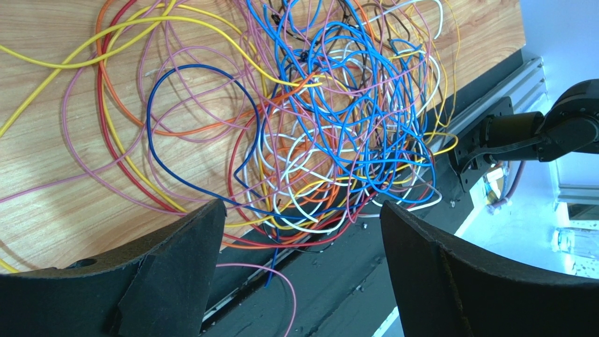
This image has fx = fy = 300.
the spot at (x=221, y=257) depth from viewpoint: 8.0 inches
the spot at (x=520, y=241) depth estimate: 20.4 inches
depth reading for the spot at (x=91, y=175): 6.2 inches
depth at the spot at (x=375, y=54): 10.1 inches
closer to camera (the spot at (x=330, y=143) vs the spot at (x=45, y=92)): the spot at (x=45, y=92)
